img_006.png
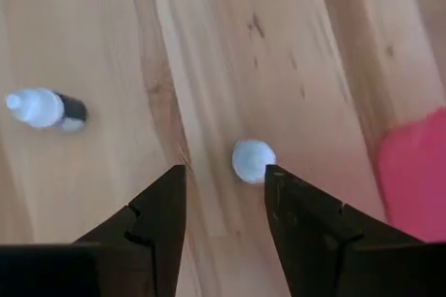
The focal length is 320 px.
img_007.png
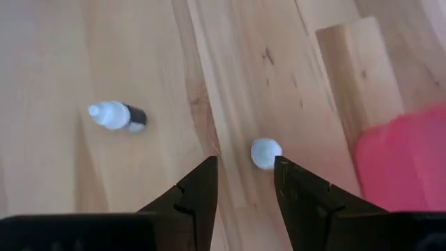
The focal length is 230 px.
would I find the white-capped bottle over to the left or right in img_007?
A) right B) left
B
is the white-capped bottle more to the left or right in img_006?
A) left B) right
A
